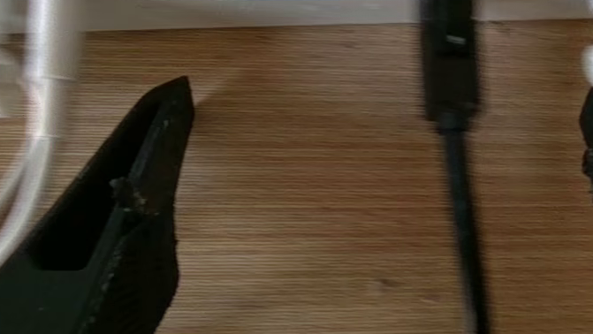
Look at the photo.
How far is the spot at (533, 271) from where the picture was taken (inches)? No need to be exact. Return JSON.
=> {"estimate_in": 5}
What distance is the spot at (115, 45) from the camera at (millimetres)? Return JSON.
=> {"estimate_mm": 135}
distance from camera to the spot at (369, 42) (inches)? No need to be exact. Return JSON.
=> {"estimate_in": 5}
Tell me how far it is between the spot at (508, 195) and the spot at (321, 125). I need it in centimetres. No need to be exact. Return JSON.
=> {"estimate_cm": 5}
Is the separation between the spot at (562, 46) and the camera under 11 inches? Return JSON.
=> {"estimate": true}
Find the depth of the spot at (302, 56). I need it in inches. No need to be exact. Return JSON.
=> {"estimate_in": 5}
